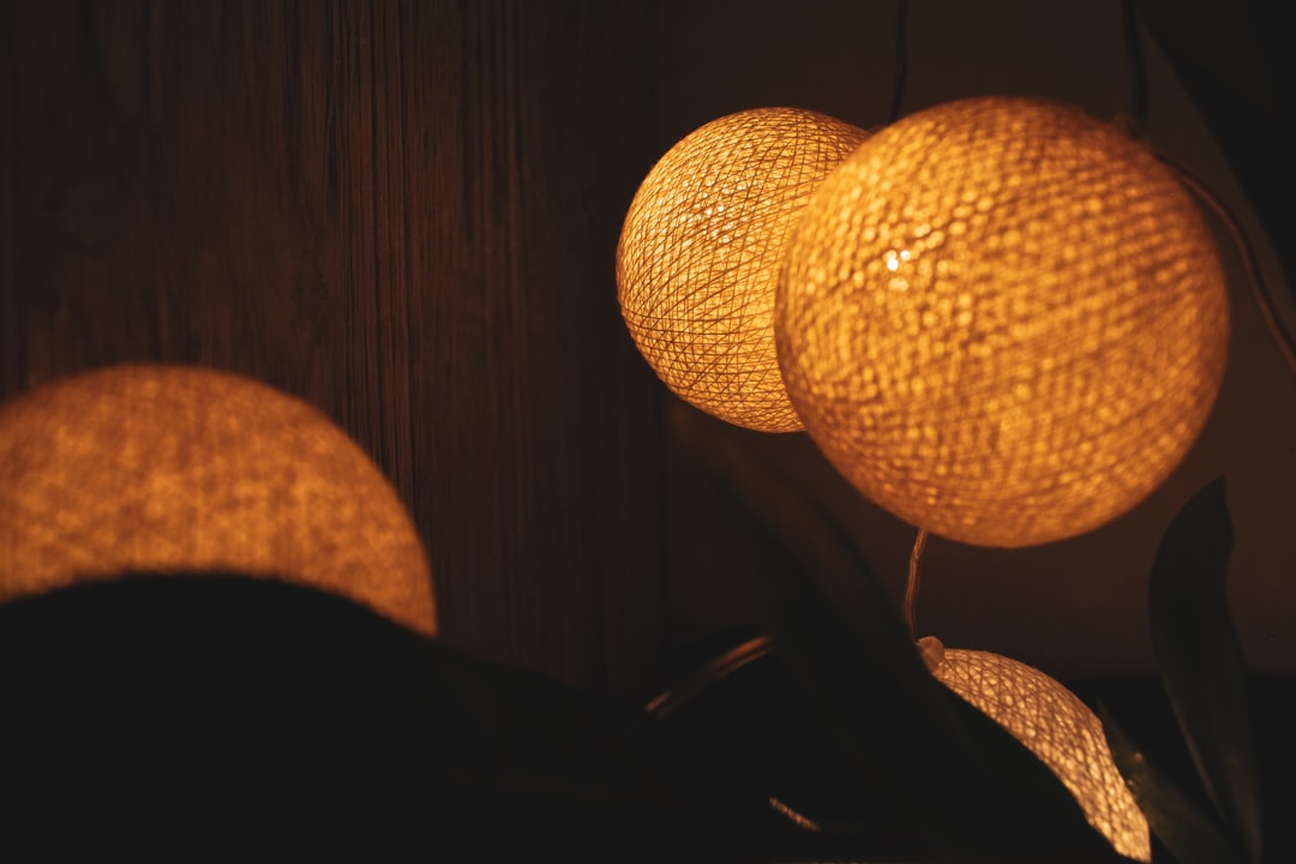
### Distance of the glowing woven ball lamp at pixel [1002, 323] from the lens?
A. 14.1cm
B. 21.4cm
A. 14.1cm

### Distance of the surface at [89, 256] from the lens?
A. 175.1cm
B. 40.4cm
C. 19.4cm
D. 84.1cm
C. 19.4cm

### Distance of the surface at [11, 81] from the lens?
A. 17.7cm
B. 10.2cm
A. 17.7cm

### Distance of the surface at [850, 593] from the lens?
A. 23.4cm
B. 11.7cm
B. 11.7cm

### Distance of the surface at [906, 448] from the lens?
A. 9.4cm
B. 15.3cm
B. 15.3cm

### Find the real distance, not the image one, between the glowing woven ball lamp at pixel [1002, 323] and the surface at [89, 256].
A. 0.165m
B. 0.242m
A. 0.165m

